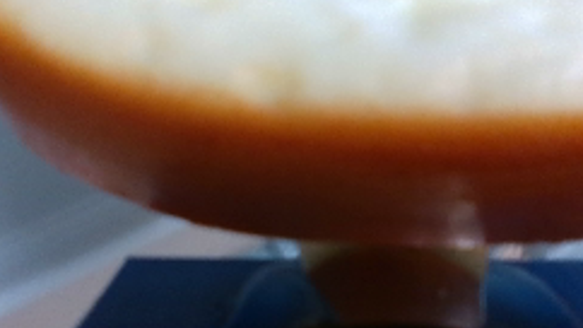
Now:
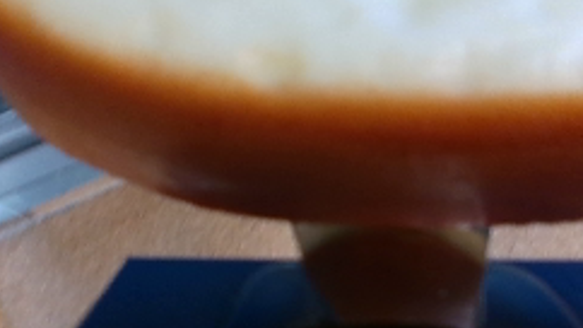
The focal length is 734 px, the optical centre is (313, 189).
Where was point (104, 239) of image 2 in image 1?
out of view
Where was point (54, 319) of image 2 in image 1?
out of view
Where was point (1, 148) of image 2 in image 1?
out of view
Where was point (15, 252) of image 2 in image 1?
out of view
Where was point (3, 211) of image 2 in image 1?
out of view
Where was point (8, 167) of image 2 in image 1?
out of view
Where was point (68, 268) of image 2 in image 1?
out of view
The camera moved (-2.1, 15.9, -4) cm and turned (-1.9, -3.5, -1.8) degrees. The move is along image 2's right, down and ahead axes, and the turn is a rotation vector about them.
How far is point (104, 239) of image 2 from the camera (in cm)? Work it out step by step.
In image 1: out of view, so can't triangulate
Depth by eye ≈ 37.6 cm
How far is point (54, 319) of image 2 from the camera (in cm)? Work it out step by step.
In image 1: out of view, so can't triangulate
Depth by eye ≈ 36.3 cm
